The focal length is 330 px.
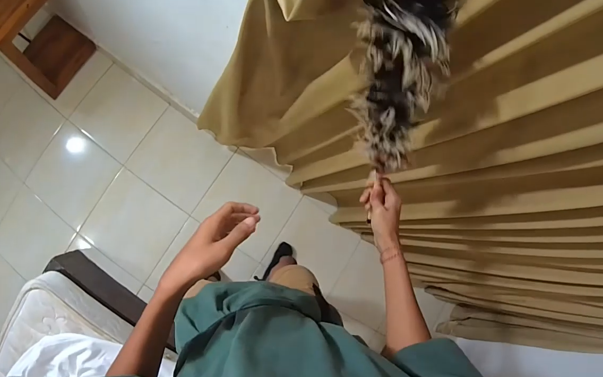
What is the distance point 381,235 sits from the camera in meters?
0.589

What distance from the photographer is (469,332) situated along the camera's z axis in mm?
1771

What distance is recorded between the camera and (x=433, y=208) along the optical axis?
86.9 cm

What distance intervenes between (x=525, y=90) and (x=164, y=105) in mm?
1473

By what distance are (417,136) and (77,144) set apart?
151.3 centimetres

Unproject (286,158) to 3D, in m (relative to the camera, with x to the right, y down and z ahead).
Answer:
(-0.069, -0.139, 1.497)

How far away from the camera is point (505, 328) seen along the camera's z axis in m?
1.395

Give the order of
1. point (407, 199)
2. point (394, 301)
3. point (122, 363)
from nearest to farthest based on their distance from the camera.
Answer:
point (122, 363)
point (394, 301)
point (407, 199)

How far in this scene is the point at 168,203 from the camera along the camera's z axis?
138.9cm

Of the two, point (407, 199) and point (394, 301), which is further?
point (407, 199)

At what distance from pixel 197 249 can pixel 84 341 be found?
29.97 inches

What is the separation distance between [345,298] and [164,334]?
1.230 meters

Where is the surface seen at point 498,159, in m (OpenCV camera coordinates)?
(0.383, -0.048, 0.547)

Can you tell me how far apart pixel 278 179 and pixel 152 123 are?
2.206 ft

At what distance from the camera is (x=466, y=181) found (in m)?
0.703

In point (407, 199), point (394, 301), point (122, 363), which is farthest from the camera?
point (407, 199)

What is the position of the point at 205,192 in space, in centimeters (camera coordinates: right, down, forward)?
(-44.4, 2.4, 146.8)

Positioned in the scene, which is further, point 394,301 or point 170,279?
point 394,301

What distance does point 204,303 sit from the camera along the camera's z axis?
58.2cm

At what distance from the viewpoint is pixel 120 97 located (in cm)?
138.7

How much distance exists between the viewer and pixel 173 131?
143.8 cm

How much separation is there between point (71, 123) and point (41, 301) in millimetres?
937
